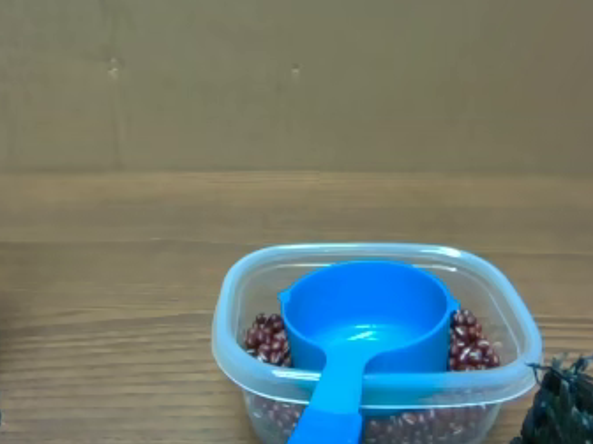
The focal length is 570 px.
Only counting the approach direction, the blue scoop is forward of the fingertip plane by 0.204 m.
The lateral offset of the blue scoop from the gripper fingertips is 0.062 m right.
